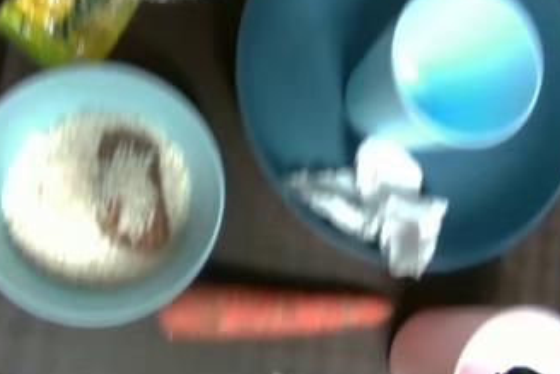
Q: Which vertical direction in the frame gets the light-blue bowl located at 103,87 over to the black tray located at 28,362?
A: down
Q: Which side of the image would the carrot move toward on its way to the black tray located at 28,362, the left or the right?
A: left
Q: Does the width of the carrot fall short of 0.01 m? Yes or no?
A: no
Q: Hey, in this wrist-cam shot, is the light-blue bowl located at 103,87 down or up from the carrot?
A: up
